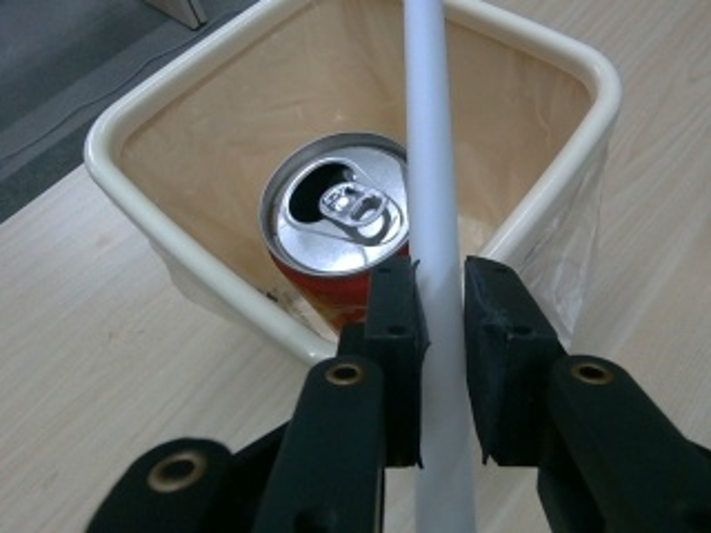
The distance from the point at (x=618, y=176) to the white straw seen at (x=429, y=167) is 0.26 m.
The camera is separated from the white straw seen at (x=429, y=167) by 0.12 m.
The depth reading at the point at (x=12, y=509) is 0.28 m.
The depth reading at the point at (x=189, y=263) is 0.15 m.
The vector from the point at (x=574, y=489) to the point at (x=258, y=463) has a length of 0.04 m.
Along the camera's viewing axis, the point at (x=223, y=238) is 0.26 m out.
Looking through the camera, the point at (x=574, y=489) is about 0.06 m away.
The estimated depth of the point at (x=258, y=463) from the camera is 0.07 m.
